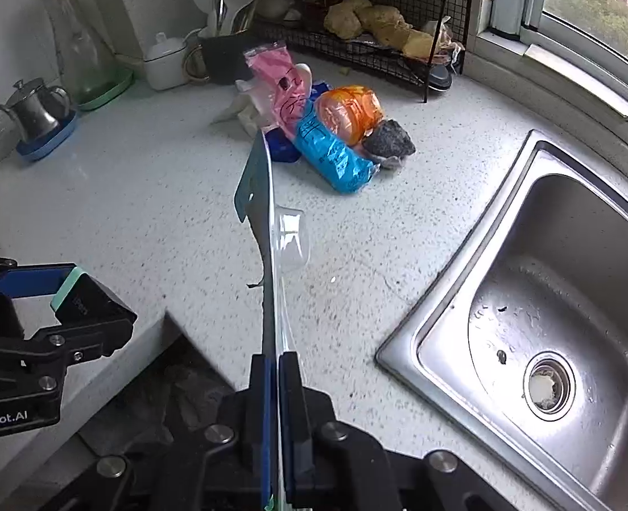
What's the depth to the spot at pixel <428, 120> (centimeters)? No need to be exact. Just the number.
41

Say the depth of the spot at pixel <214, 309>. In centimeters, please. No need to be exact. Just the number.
28

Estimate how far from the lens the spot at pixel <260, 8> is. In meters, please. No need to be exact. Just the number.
0.50

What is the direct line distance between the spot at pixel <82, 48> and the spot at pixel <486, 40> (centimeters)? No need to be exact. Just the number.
66

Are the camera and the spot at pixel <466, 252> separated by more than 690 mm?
no

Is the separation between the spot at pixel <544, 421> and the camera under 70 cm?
yes

